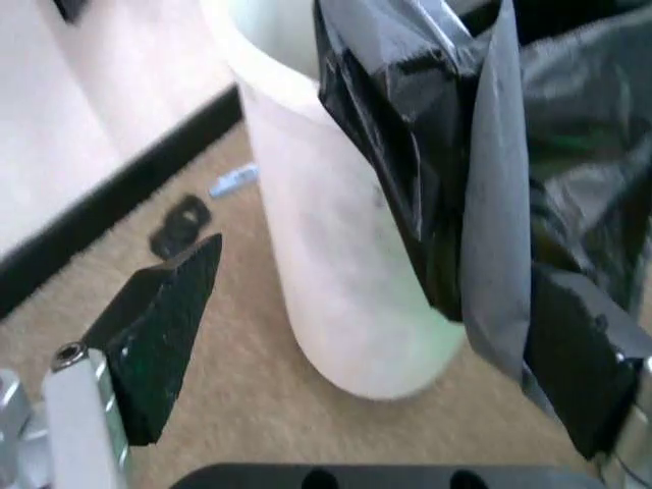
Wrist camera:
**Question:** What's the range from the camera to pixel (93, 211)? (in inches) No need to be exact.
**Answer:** I'd say 17 inches.

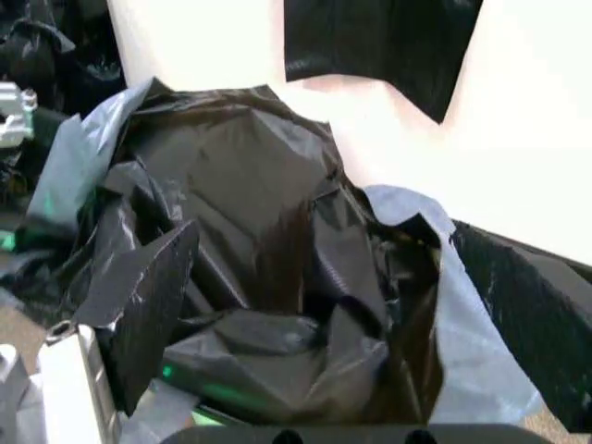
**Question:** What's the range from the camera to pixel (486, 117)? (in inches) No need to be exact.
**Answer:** I'd say 19 inches.

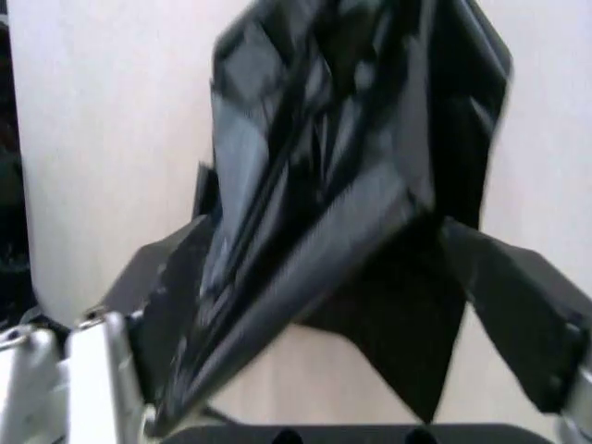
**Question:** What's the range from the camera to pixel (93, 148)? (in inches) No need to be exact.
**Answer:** I'd say 19 inches.

